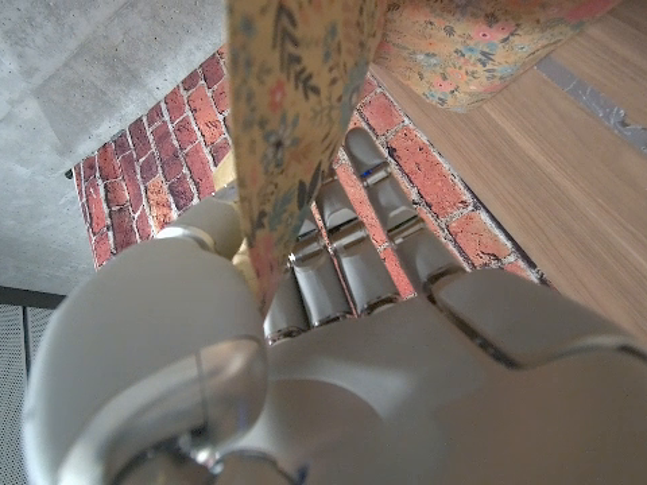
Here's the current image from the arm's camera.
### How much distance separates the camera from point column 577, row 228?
37.4 centimetres

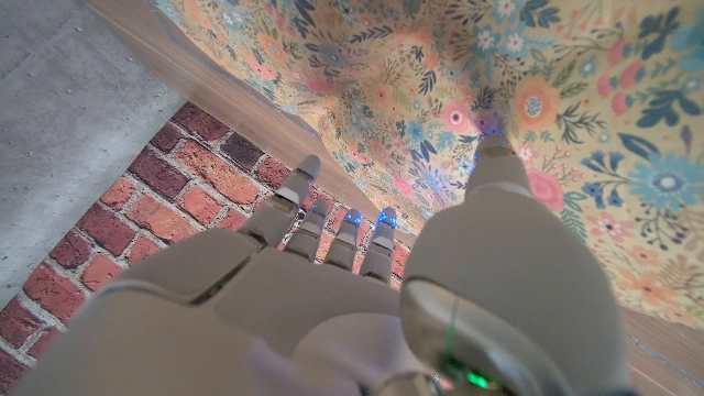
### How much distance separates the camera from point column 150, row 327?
5.1 centimetres

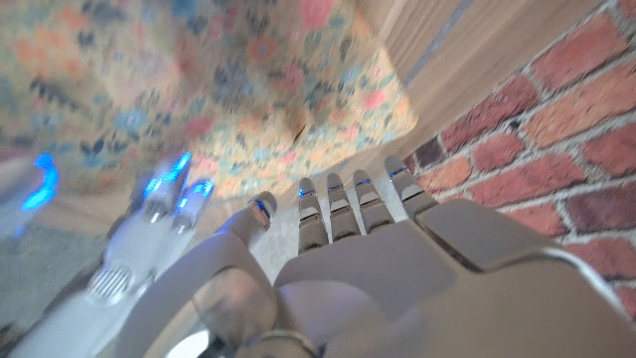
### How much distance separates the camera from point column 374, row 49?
18.8 centimetres

